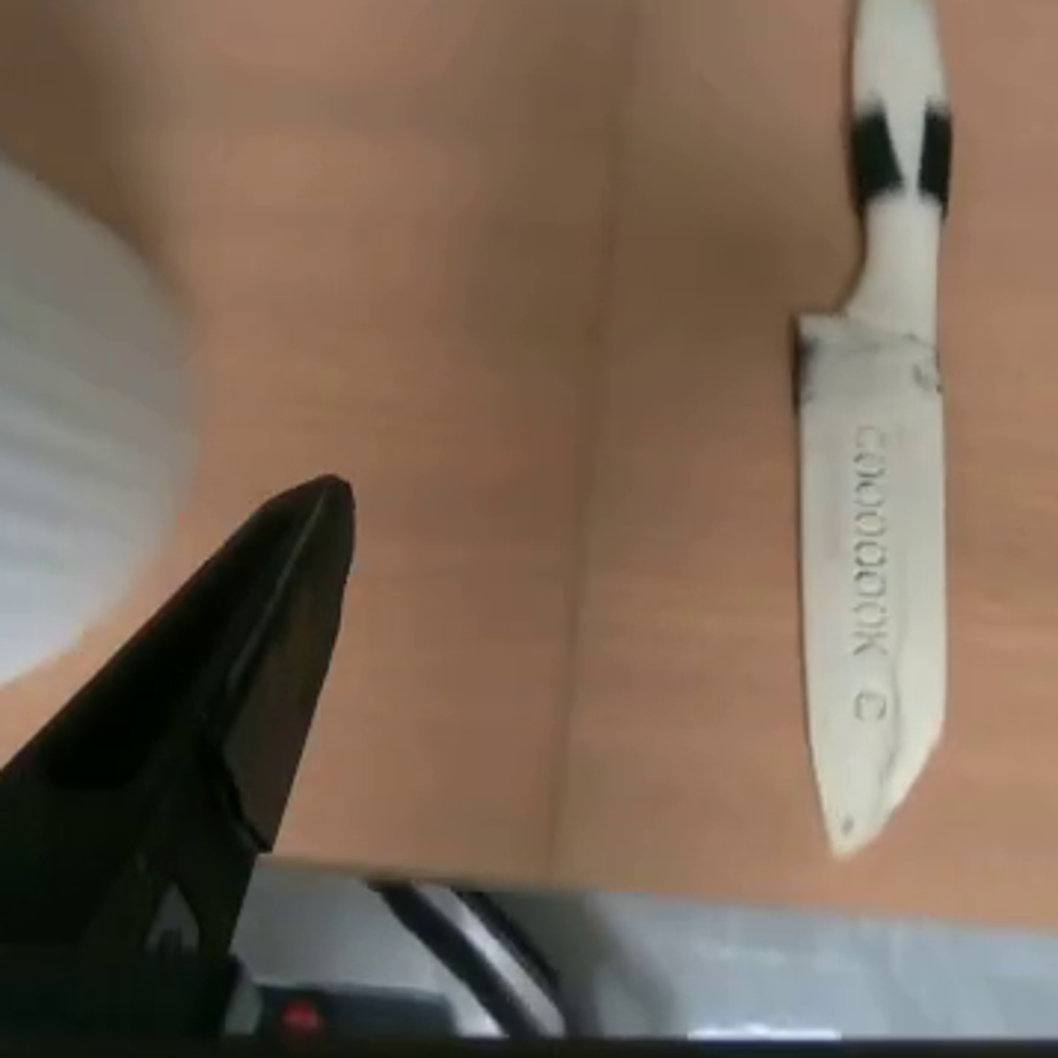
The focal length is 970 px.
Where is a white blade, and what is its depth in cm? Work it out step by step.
Position in the image: (866, 351)
Edge pixels: (801, 423), (940, 424)
Size in the image = sqrt((940 - 801)**2 + (424 - 423)**2) = 139 px
Actual size ~ 4.6 cm
Distance from the camera = focal length * actual size / size in the image = 970 * 4.6 / 139 = 32.1 cm
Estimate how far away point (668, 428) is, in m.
0.324
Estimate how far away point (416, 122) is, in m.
0.350
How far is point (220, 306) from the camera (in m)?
0.335
